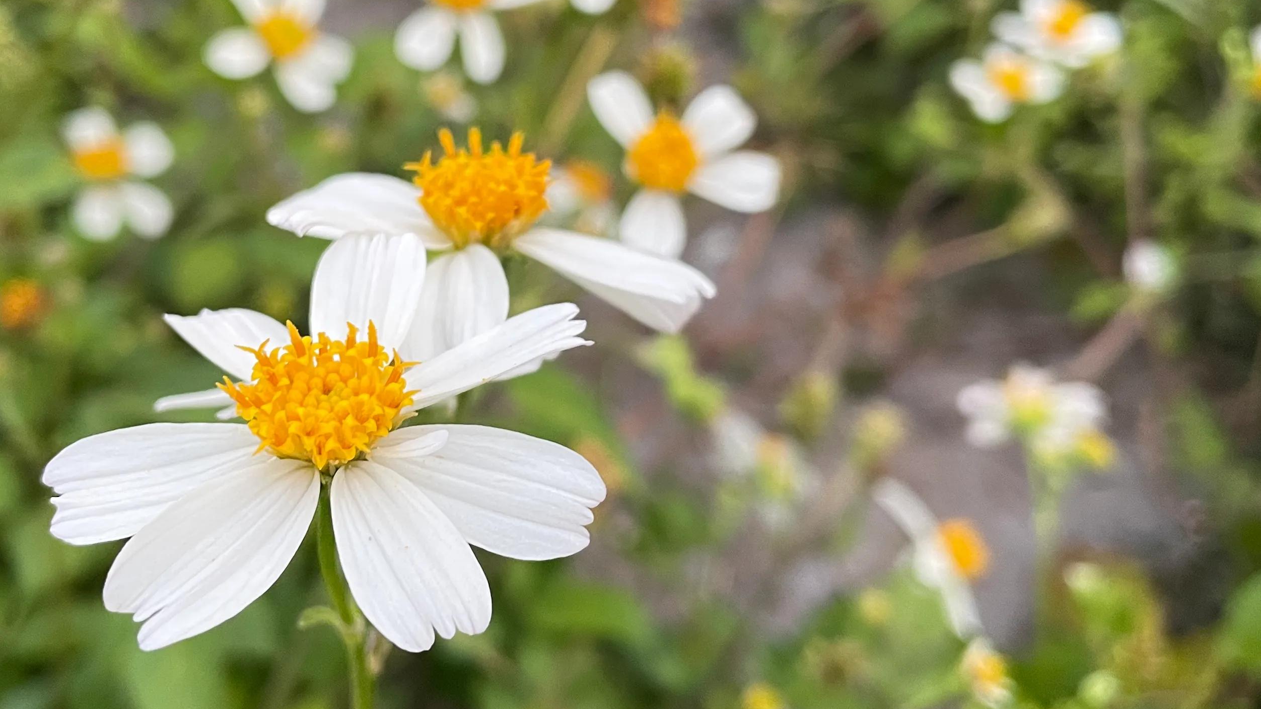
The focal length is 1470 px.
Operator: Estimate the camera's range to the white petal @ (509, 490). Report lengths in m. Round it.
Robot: 0.09 m.
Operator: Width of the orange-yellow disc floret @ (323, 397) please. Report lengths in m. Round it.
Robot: 0.01 m.
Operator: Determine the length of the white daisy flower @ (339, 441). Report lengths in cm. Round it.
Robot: 4 cm.
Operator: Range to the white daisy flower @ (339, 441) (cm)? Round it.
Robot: 9 cm.
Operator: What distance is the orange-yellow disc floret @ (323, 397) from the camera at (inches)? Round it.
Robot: 4 in.
